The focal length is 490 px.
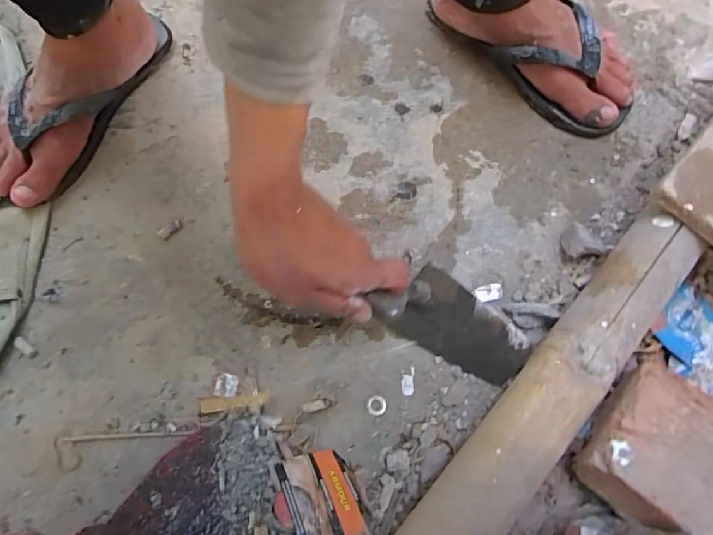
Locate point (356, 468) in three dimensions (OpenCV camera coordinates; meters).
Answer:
(0.000, 0.158, 0.384)

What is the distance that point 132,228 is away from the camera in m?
0.48

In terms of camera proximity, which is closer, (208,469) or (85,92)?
(208,469)

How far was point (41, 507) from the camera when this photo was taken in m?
0.38

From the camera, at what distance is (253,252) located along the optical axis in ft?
0.99

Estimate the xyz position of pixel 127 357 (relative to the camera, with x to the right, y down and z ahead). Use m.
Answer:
(-0.202, 0.080, 0.428)

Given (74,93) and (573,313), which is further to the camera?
(74,93)

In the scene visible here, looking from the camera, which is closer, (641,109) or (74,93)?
(74,93)

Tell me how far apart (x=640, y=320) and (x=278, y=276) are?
0.28m

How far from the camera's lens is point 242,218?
0.29m

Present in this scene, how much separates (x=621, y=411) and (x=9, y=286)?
51.9 cm

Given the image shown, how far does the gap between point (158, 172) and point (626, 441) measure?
18.55 inches

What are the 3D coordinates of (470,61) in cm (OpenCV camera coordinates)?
(12.4, -22.4, 54.7)

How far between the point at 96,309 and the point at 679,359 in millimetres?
503

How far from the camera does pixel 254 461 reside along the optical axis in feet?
1.23

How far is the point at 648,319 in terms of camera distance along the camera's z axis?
38.9 centimetres

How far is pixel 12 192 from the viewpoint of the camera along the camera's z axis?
0.46 metres

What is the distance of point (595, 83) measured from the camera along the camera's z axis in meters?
0.50

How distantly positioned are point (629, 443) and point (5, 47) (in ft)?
2.32

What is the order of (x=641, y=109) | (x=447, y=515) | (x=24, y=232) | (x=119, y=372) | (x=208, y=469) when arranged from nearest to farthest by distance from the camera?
(x=447, y=515)
(x=208, y=469)
(x=119, y=372)
(x=24, y=232)
(x=641, y=109)

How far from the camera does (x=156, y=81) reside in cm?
54.1

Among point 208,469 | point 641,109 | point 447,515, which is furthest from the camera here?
point 641,109

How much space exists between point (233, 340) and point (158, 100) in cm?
28.7
